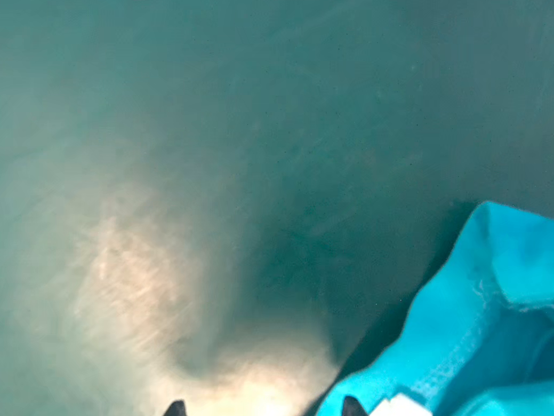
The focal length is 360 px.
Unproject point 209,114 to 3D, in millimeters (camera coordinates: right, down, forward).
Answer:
(-19, -24, 95)

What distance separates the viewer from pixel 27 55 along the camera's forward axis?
3.60 inches

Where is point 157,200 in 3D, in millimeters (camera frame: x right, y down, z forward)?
(-34, -2, 100)

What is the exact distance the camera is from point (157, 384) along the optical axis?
11.3cm

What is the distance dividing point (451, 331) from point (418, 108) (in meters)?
0.060

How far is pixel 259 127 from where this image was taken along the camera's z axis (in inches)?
3.80

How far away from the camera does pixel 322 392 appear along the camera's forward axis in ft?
0.373

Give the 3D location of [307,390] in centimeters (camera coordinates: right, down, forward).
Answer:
(0.9, 5.2, 11.3)

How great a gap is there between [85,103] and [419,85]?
90mm

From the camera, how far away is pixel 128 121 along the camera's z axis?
0.096 meters

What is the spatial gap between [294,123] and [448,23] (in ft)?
0.151

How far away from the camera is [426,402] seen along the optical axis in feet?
0.362

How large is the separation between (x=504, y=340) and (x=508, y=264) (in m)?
0.021

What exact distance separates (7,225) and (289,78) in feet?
0.294

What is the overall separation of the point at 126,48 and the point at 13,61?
0.031m

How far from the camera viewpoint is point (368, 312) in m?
0.108

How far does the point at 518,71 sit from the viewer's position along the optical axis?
94mm

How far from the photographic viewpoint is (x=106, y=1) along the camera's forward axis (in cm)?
8.9
